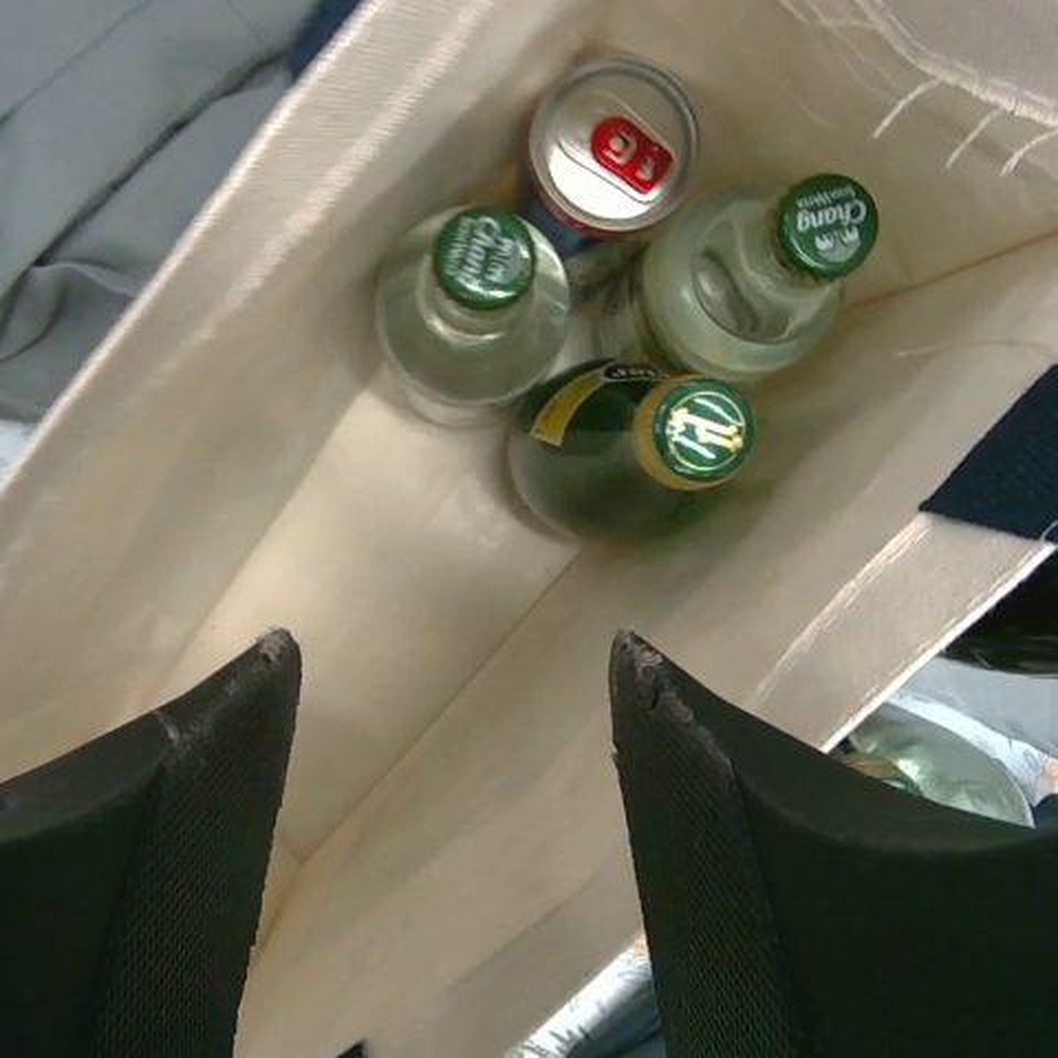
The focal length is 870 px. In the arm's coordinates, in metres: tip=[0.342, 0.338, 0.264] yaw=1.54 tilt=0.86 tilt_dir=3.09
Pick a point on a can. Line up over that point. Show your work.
Can: at (613, 137)
Where the gripper would land: (443, 575)
Gap right in the picture: about 0.049 m
Gap up in the picture: about 0.137 m
Picture right, in the arm's axes = (cos(yaw), sin(yaw)) = (cos(1.54), sin(1.54)) = (0.031, 1.000)
Picture up, in the arm's axes = (-sin(yaw), cos(yaw)) = (-1.000, 0.031)
Move = gap right * picture right + gap up * picture up = 0.049 * (0.031, 1.000) + 0.137 * (-1.000, 0.031) = (-0.135, 0.053) m
New position = tip + move = (0.342, 0.338) + (-0.135, 0.053) = (0.207, 0.391) m
Length of the move = sqrt((-0.135)^2 + 0.053^2) = 0.145 m
Lined up already (within 0.02 m)? 0.145 >= 0.02, so no
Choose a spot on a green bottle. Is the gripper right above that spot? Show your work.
Green bottle: at (638, 435)
Where the gripper would land: (443, 575)
Gap right in the picture: about 0.047 m
Gap up in the picture: about 0.044 m
Picture right, in the arm's axes = (cos(yaw), sin(yaw)) = (cos(1.54), sin(1.54)) = (0.031, 1.000)
Picture up, in the arm's axes = (-sin(yaw), cos(yaw)) = (-1.000, 0.031)
Move = gap right * picture right + gap up * picture up = 0.047 * (0.031, 1.000) + 0.044 * (-1.000, 0.031) = (-0.043, 0.048) m
New position = tip + move = (0.342, 0.338) + (-0.043, 0.048) = (0.299, 0.386) m
Length of the move = sqrt((-0.043)^2 + 0.048^2) = 0.064 m
Lined up (within 0.02 m)? 0.064 >= 0.02, so no
